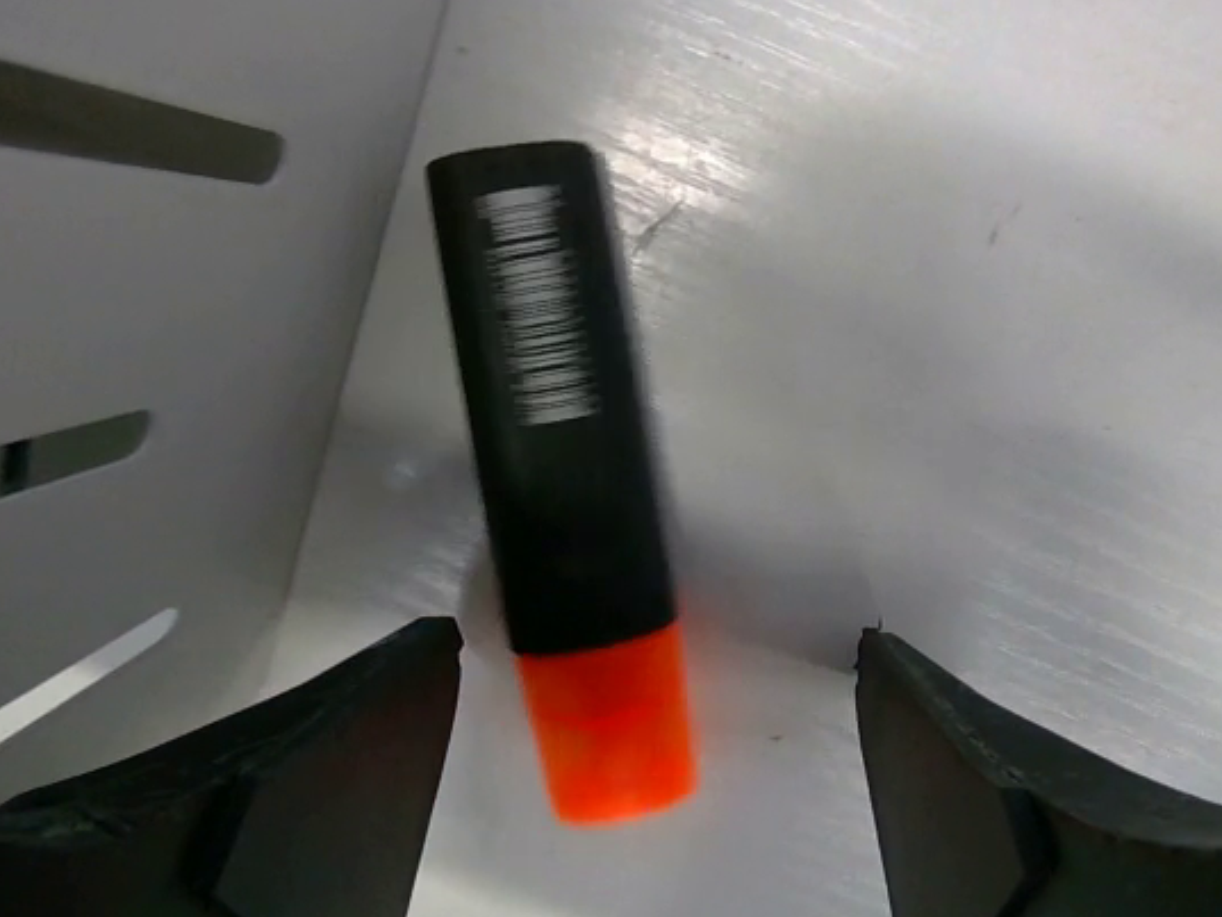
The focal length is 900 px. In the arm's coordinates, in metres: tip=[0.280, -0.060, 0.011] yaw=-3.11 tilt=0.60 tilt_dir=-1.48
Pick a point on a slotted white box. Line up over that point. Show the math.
Slotted white box: at (119, 335)
Spot straight below the gripper: (650, 647)
Gap right in the picture: about -0.047 m
Gap up in the picture: about 0.054 m
Picture right, in the arm's axes = (cos(yaw), sin(yaw)) = (cos(-3.11), sin(-3.11)) = (-1.000, -0.032)
Picture up, in the arm's axes = (-sin(yaw), cos(yaw)) = (0.032, -1.000)
Move = gap right * picture right + gap up * picture up = -0.047 * (-1.000, -0.032) + 0.054 * (0.032, -1.000) = (0.049, -0.052) m
New position = tip + move = (0.280, -0.060) + (0.049, -0.052) = (0.329, -0.112) m
Distance to move = sqrt(0.049^2 + (-0.052)^2) = 0.071 m
Lined up already (within 0.02 m)? 0.071 >= 0.02, so no
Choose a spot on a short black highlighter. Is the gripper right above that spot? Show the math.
Short black highlighter: at (547, 403)
Spot straight below the gripper: (650, 647)
Gap right in the picture: about -0.014 m
Gap up in the picture: about 0.041 m
Picture right, in the arm's axes = (cos(yaw), sin(yaw)) = (cos(-3.11), sin(-3.11)) = (-1.000, -0.032)
Picture up, in the arm's axes = (-sin(yaw), cos(yaw)) = (0.032, -1.000)
Move = gap right * picture right + gap up * picture up = -0.014 * (-1.000, -0.032) + 0.041 * (0.032, -1.000) = (0.015, -0.041) m
New position = tip + move = (0.280, -0.060) + (0.015, -0.041) = (0.295, -0.101) m
Distance to move = sqrt(0.015^2 + (-0.041)^2) = 0.044 m
Lined up (within 0.02 m)? 0.044 >= 0.02, so no
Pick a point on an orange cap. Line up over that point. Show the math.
Orange cap: at (615, 722)
Spot straight below the gripper: (650, 647)
Gap right in the picture: about -0.004 m
Gap up in the picture: about -0.009 m
Picture right, in the arm's axes = (cos(yaw), sin(yaw)) = (cos(-3.11), sin(-3.11)) = (-1.000, -0.032)
Picture up, in the arm's axes = (-sin(yaw), cos(yaw)) = (0.032, -1.000)
Move = gap right * picture right + gap up * picture up = -0.004 * (-1.000, -0.032) + (-0.009) * (0.032, -1.000) = (0.004, 0.009) m
New position = tip + move = (0.280, -0.060) + (0.004, 0.009) = (0.284, -0.051) m
Distance to move = sqrt(0.004^2 + 0.009^2) = 0.010 m
Lined up already (within 0.02 m)? 0.010 < 0.02, so yes
